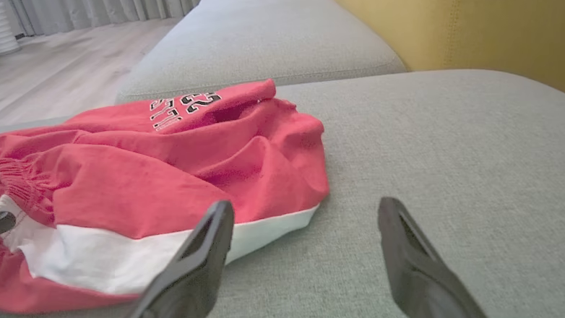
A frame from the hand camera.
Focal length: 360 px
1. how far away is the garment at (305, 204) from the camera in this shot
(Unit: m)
0.224 m.
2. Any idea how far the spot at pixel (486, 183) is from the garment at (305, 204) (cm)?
13.4 cm.
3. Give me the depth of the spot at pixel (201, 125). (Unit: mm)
284 mm.
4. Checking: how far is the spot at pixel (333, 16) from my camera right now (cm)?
92.8 cm.
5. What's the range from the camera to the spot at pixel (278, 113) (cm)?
29.1 cm.
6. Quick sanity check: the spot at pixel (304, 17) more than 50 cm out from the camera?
Yes.
